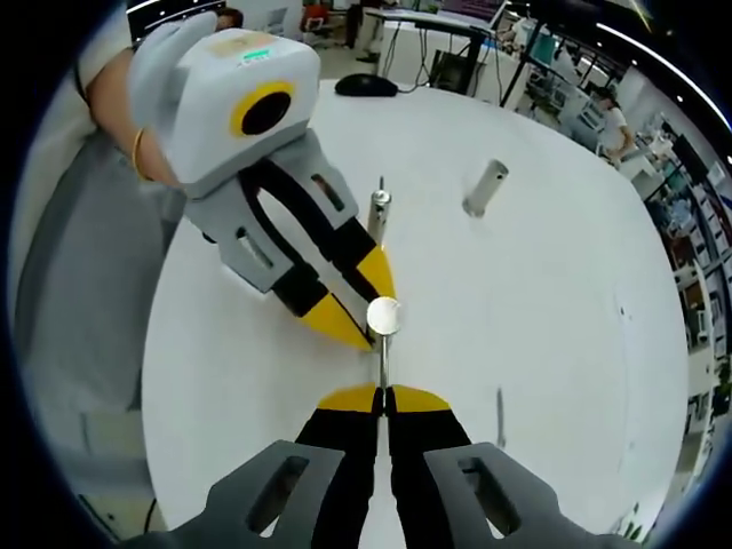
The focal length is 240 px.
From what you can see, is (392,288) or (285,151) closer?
(285,151)

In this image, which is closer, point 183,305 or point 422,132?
point 183,305

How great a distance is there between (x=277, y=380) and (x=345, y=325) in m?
0.080

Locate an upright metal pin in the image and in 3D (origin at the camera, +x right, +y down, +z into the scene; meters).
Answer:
(383,315), at (0.003, 0.017, 0.118)

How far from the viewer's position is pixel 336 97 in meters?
0.325

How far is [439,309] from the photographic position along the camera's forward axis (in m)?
0.192

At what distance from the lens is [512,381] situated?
0.562 feet

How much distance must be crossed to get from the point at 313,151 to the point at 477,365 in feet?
0.631

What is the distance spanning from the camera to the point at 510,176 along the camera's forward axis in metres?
0.280

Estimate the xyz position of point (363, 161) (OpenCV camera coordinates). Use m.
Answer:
(-0.016, -0.135, 0.254)

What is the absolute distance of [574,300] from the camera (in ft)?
0.693

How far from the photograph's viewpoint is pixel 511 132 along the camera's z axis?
0.349 meters

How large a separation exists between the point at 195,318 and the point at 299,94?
190 mm

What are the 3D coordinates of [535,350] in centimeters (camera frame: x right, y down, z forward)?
(14.7, 6.6, 18.4)

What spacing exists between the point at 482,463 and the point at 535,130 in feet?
1.996

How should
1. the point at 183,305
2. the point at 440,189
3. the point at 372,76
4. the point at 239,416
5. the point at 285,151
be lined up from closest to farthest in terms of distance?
1. the point at 285,151
2. the point at 239,416
3. the point at 183,305
4. the point at 440,189
5. the point at 372,76

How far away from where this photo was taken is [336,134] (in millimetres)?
275

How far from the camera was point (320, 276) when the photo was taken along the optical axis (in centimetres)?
19.3

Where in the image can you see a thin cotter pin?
(386, 360)
